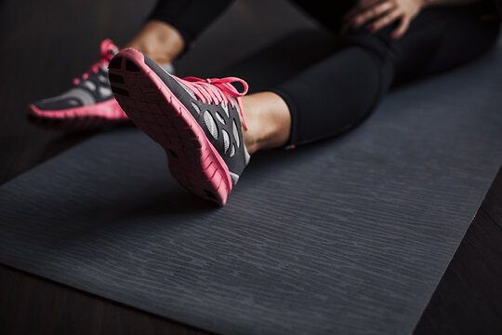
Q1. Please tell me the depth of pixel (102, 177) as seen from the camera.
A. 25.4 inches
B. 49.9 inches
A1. B

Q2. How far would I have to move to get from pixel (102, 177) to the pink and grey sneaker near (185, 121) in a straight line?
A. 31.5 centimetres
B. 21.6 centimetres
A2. A

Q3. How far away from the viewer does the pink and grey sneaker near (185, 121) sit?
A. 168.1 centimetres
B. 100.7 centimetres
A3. B

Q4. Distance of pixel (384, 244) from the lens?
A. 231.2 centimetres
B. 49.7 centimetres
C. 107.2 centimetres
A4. C

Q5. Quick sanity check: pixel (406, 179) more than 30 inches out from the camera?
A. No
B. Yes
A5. B

